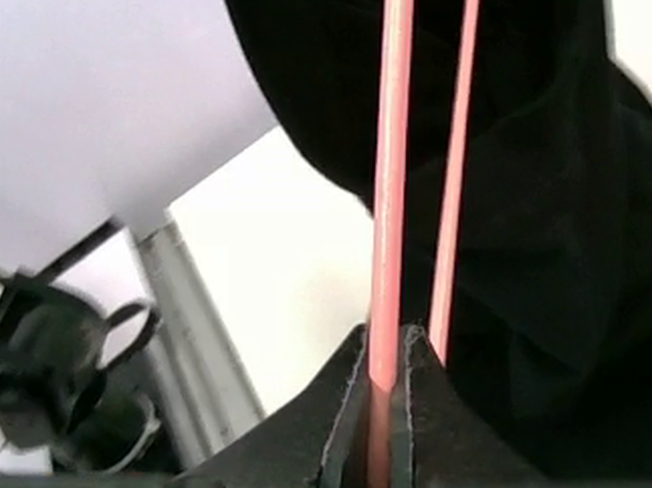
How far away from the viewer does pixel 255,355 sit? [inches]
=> 23.3 in
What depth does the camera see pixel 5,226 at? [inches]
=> 31.9 in
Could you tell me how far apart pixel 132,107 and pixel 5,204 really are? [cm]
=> 15.3 cm
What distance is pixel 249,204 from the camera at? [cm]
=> 75.0 cm
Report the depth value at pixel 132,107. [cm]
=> 80.4 cm
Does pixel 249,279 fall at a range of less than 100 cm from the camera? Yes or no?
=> Yes
